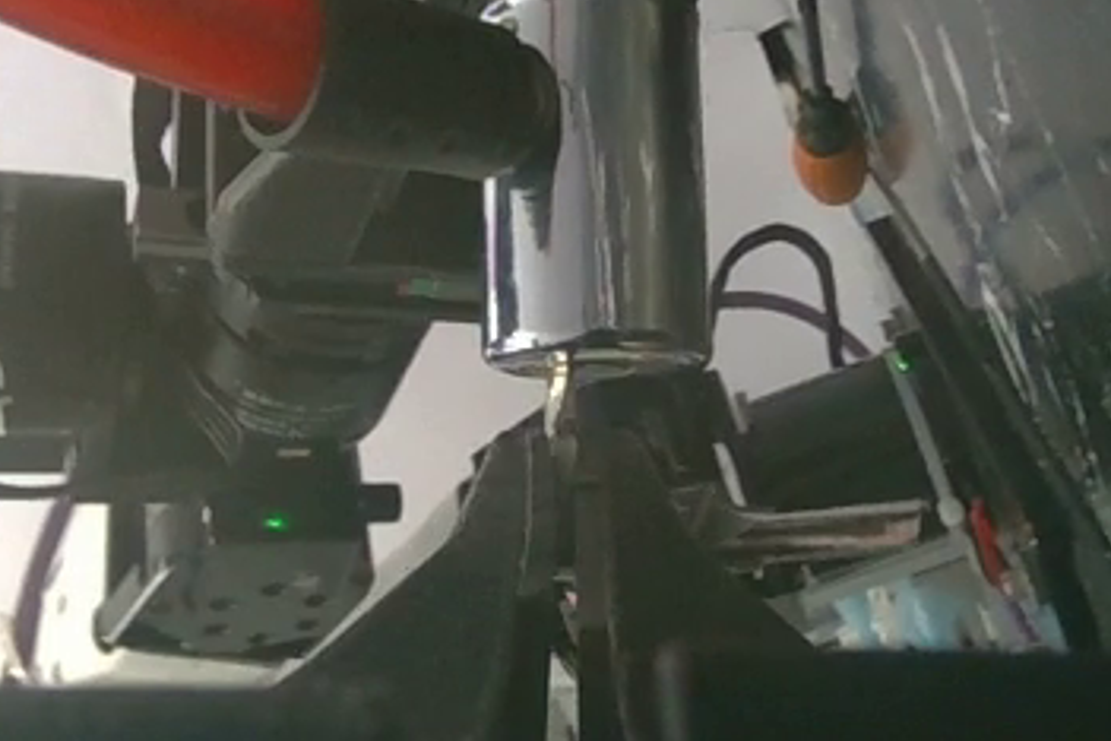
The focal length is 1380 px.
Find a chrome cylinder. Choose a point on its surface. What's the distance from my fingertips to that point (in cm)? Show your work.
Where the fingertips would meet: at (515, 443), depth ≈ 14.9 cm
Chrome cylinder: at (590, 220), depth ≈ 14.0 cm
Ahead = object depth − fingertip depth = 14.0 − 14.9 = -0.9 cm
Right of the fingertips ≈ 0.8 cm
Down from the fingertips ≈ -2.4 cm
Distance = √(ahead² + right² + down²) = √((-0.9)² + 0.8² + (-2.4)²) = 2.7 cm
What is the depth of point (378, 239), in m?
0.21
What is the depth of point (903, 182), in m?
0.36
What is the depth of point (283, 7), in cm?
11.6
